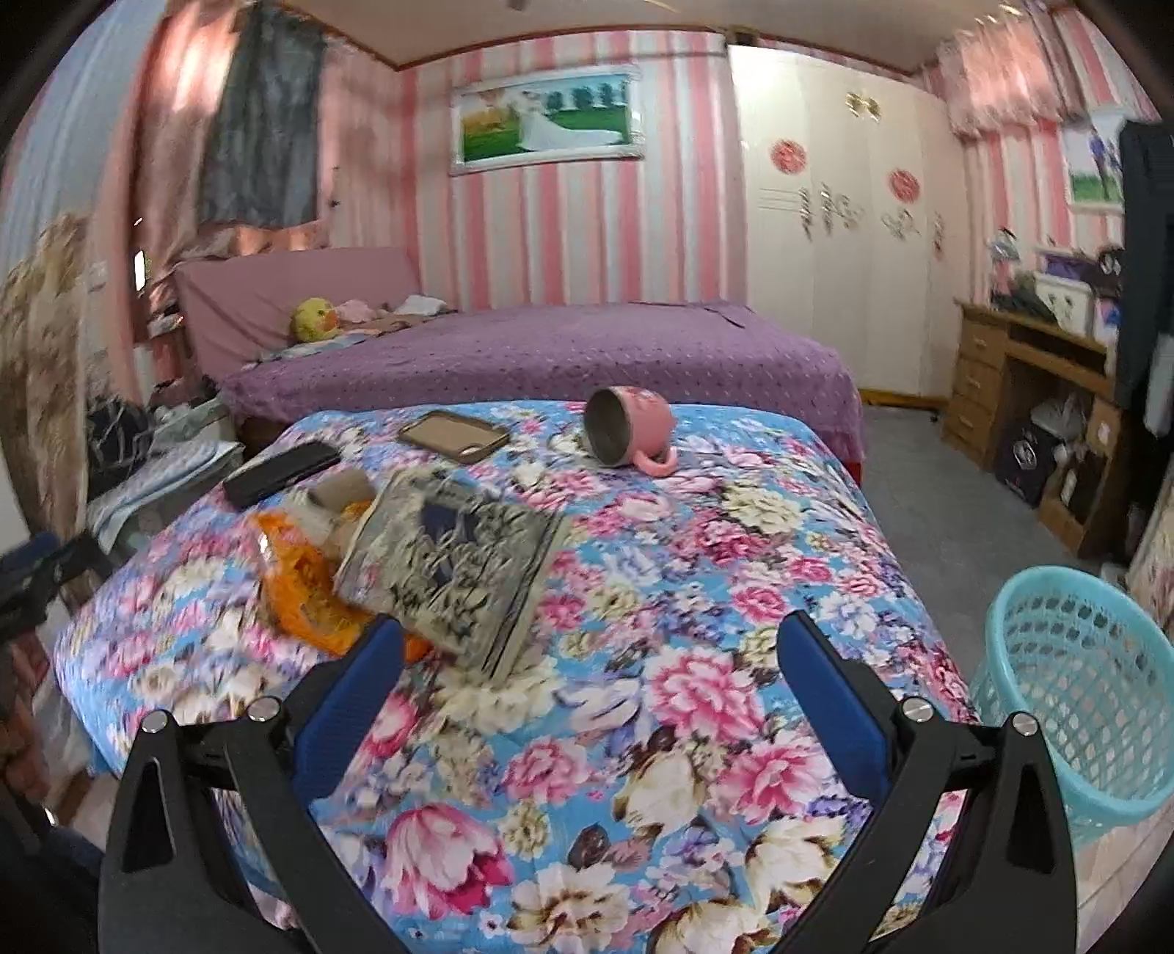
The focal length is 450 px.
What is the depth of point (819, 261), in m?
2.00
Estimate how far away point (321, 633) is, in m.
0.21
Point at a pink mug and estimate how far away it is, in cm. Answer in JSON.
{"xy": [629, 425], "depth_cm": 40.2}
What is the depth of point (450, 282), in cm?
288.0
